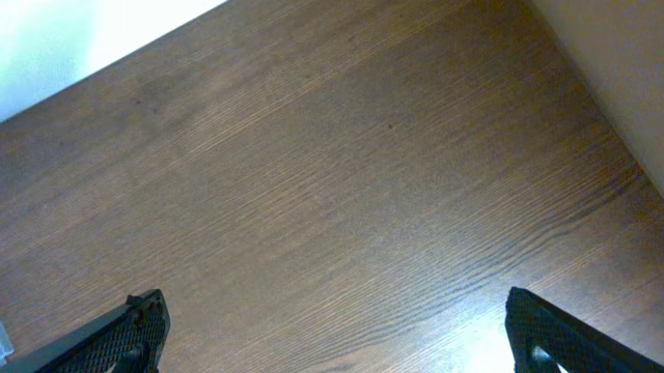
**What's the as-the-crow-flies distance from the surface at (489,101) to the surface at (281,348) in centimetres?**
34.7 centimetres

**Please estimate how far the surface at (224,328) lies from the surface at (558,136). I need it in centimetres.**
41.3 centimetres

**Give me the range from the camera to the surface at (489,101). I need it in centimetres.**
37.1 centimetres

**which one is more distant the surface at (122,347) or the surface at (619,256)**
The surface at (619,256)

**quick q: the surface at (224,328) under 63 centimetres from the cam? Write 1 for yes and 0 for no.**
1

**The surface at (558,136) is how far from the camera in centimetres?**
36.4 centimetres

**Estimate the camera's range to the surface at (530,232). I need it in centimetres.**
35.2 centimetres

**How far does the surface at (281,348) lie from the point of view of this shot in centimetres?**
34.4 centimetres

